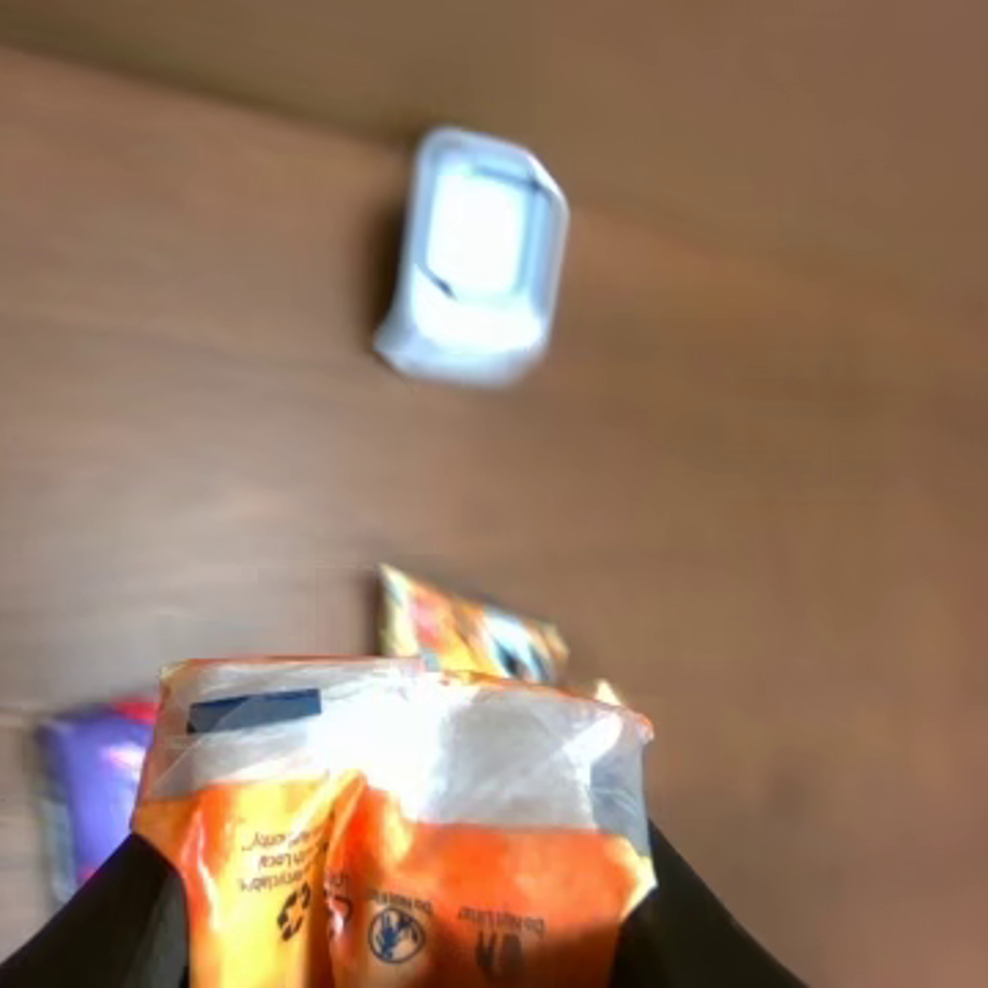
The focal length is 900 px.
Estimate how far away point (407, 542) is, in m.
0.560
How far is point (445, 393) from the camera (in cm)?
59.3
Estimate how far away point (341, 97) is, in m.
0.582
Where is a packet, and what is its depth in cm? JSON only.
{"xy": [393, 813], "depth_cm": 7.8}
